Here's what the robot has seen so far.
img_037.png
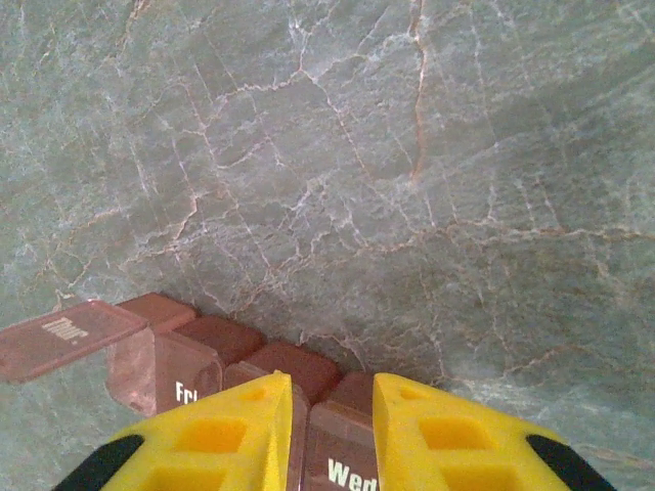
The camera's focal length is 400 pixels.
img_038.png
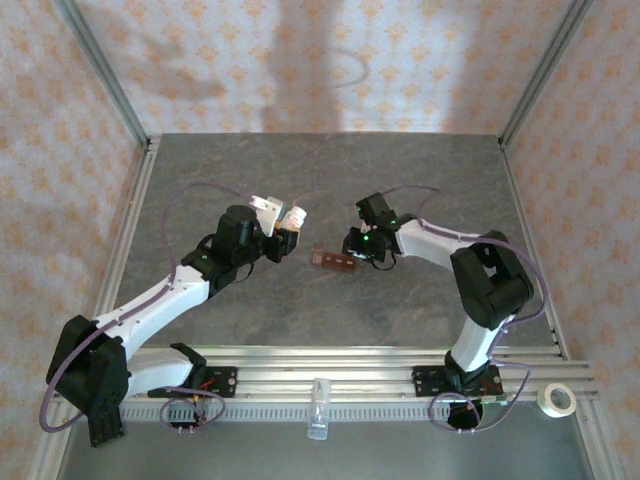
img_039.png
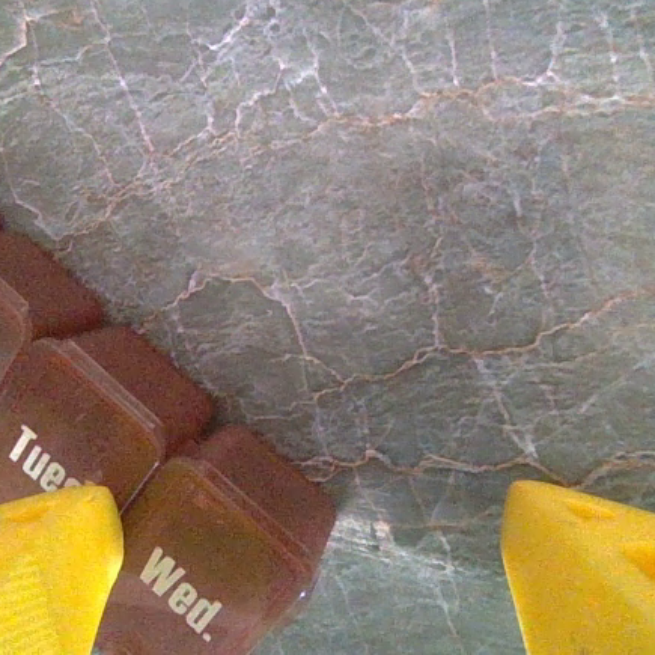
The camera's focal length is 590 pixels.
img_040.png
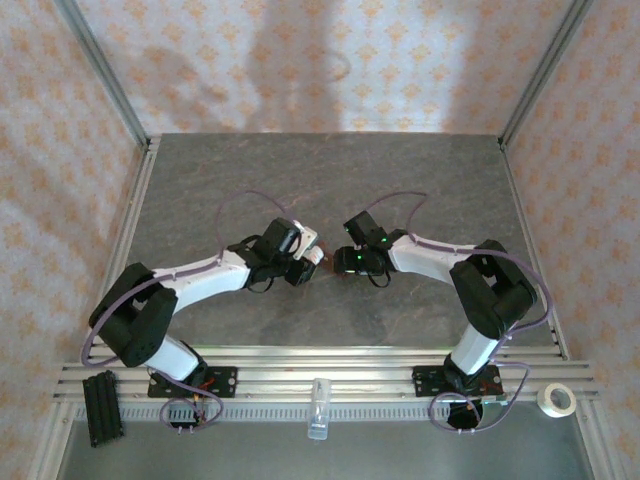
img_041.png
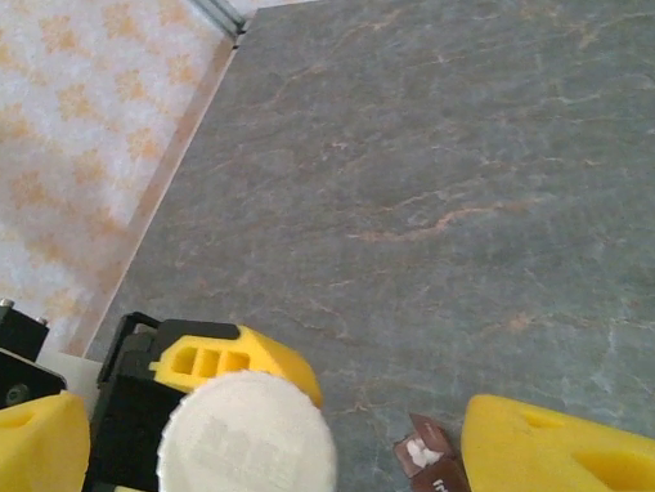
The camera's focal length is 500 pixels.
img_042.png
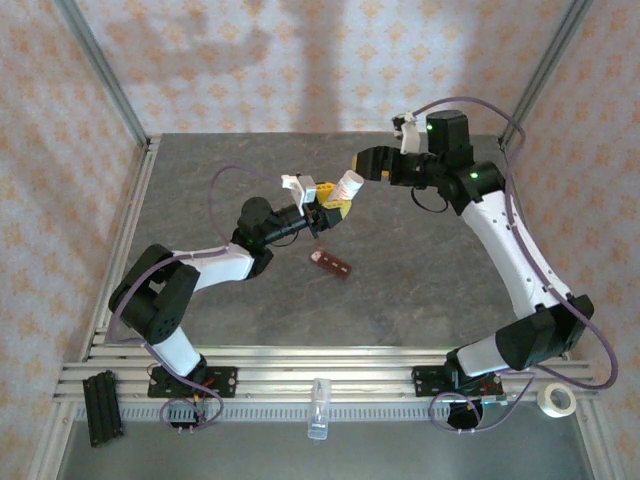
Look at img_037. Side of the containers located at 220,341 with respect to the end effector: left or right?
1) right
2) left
2
